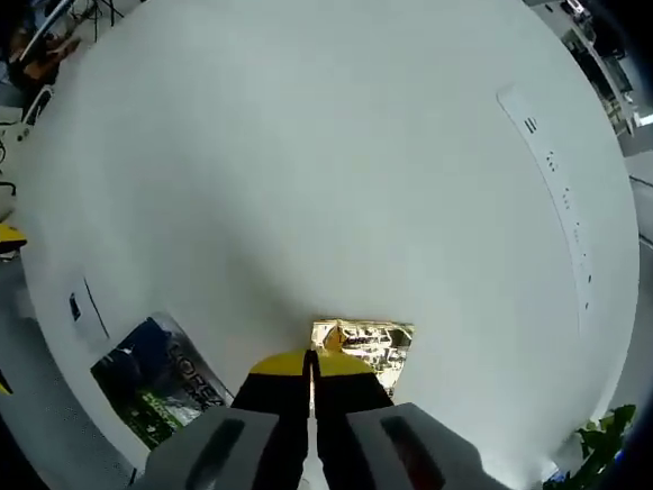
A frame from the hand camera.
The gold sachet at <366, 343> has a depth from the camera of 5 inches.
In this image, the depth of the point at <417, 161> is roughly 5 inches.
The distance between the camera and the dark green packet at <159, 380> comes out to 5 inches.
The point at <449, 297> appears at a camera distance of 6 inches.
From where the picture was taken, the point at <277, 321> is about 5 inches away.
The depth at the point at <345, 226> is 5 inches.
The range from the camera to the point at <173, 102> is 5 inches.
